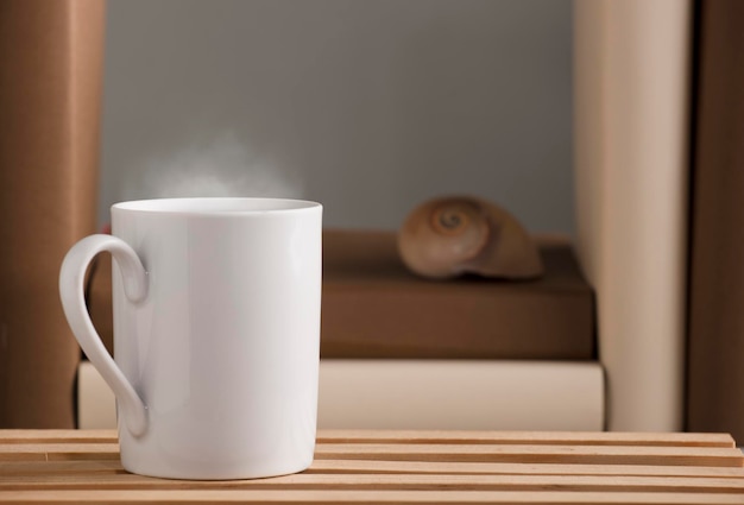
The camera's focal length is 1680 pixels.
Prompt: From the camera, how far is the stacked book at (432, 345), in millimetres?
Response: Measured from the camera, the stacked book at (432, 345) is 812 mm away.

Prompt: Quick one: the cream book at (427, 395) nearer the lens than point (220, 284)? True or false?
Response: false

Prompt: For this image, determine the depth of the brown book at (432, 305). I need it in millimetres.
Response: From the lens, the brown book at (432, 305) is about 814 mm away.

